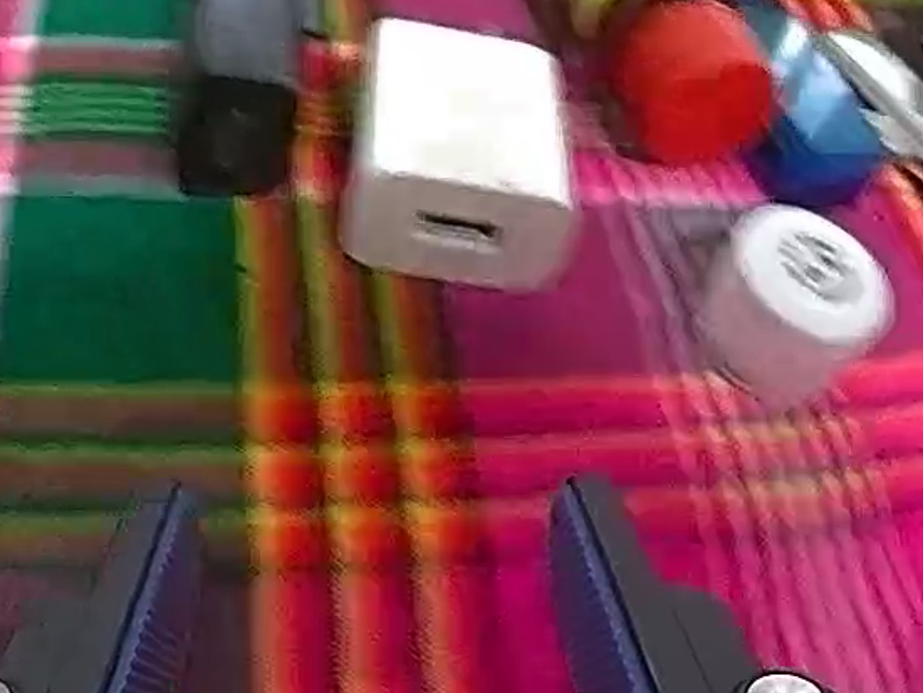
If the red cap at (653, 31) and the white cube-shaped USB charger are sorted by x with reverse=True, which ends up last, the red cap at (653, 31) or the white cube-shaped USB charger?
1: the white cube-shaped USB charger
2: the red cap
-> 1
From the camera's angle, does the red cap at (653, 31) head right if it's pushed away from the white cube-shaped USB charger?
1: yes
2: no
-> 1
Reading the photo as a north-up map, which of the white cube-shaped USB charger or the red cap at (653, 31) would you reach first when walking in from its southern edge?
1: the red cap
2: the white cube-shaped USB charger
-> 2
